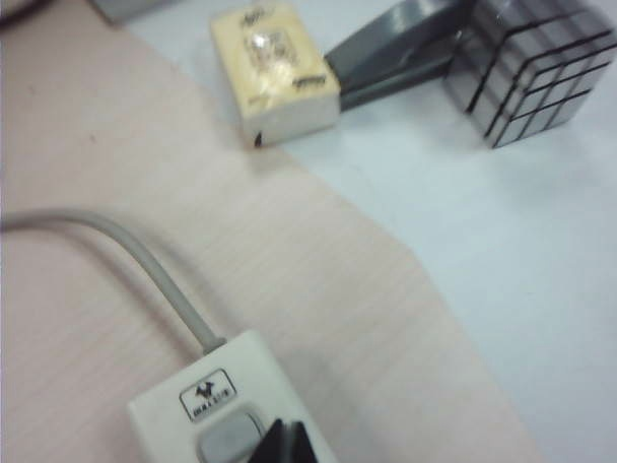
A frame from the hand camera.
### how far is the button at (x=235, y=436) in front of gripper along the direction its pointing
4.2 centimeters more.

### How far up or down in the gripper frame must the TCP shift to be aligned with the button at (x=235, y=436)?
The gripper should go 5.5 centimeters down.

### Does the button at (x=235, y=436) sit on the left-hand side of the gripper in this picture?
yes

